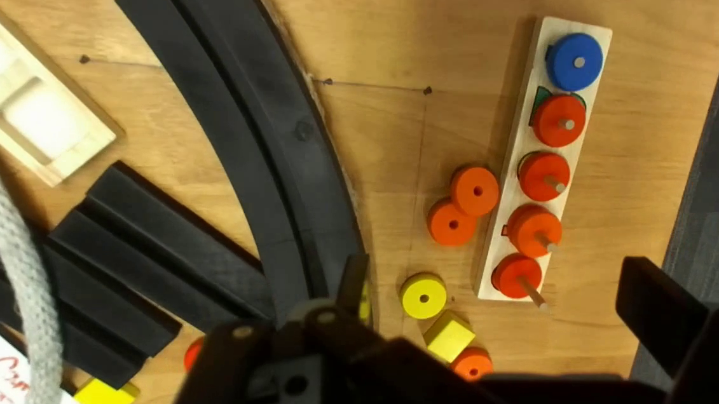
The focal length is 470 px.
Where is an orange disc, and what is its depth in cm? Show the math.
Location: (557, 122)
Edge pixels: (540, 140), (579, 101)
Apparent size = √((579 - 540)² + (140 - 101)²) = 55 px
True size ≈ 3.6 cm
Depth = focal length × true size / apparent size = 470 × 3.6 / 55 = 30.8 cm
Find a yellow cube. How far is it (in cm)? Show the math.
Location: (450, 335)
Edge pixels: (433, 323), (463, 350)
Apparent size = √((463 - 433)² + (350 - 323)²) = 40 px
True size ≈ 3.2 cm
Depth = focal length × true size / apparent size = 470 × 3.2 / 40 = 37.6 cm
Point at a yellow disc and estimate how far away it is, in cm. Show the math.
Location: (422, 295)
Edge pixels: (401, 302), (445, 290)
Apparent size = √((445 - 401)² + (302 - 290)²) = 46 px
True size ≈ 3.6 cm
Depth = focal length × true size / apparent size = 470 × 3.6 / 46 = 36.8 cm
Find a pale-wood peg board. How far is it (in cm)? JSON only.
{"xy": [552, 28], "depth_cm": 31.3}
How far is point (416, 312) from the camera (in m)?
0.370
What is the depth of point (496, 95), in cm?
33.4
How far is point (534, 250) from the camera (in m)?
0.344
